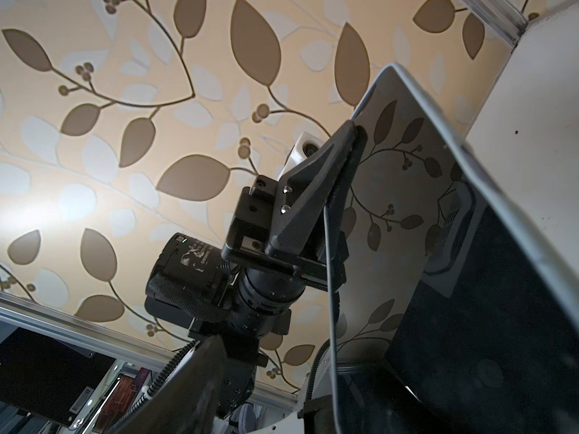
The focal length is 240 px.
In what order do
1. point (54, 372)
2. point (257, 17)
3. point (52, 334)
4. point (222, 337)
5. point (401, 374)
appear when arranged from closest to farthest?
point (401, 374) < point (222, 337) < point (257, 17) < point (52, 334) < point (54, 372)

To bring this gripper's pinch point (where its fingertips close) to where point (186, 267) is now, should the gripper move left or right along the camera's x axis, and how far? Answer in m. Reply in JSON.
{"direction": "left", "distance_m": 0.093}

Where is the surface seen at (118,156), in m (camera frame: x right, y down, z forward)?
(-0.347, -0.118, 0.531)

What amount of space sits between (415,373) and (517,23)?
0.773 metres

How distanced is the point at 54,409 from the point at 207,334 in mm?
679

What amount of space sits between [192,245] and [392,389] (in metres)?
0.194

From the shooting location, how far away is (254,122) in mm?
531

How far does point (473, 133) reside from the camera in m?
0.473

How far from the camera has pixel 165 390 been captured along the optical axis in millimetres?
70

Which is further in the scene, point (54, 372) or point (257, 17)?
point (54, 372)

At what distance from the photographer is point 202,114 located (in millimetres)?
522

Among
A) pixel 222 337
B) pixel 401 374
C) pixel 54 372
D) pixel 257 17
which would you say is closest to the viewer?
pixel 401 374

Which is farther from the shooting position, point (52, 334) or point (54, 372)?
point (54, 372)

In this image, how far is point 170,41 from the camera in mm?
491

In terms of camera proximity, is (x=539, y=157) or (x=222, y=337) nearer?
(x=222, y=337)

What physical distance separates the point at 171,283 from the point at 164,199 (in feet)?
1.310

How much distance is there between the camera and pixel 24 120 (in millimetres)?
507

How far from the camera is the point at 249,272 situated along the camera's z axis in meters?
0.198

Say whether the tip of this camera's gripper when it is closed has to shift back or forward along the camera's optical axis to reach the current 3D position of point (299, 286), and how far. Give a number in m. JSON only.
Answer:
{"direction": "forward", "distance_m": 0.097}

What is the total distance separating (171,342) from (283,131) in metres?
0.550

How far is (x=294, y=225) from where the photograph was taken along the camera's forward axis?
14.8 centimetres

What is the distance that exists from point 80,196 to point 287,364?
0.607 meters

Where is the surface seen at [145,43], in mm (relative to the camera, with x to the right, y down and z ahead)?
(-275, -314, 490)

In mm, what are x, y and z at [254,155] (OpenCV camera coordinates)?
(-74, -128, 546)

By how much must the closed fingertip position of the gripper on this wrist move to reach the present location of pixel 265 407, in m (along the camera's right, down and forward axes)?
(-0.068, 0.434, 0.583)

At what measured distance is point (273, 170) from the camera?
21.87 inches

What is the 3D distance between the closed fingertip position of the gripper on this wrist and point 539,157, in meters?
0.452
